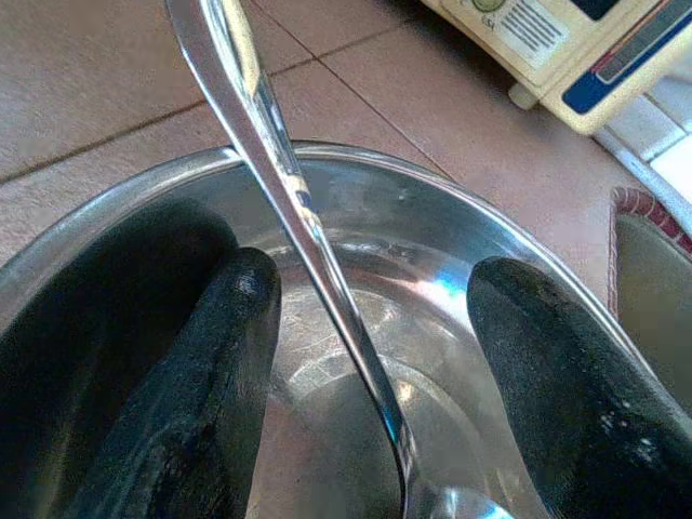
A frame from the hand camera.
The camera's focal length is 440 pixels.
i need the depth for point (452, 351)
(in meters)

0.143 m, roughly.

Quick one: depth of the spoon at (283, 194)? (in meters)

0.085 m, roughly.

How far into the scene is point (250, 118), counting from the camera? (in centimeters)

About 7.7 cm from the camera.

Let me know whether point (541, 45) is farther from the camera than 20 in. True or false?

false

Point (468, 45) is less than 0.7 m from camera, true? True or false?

true

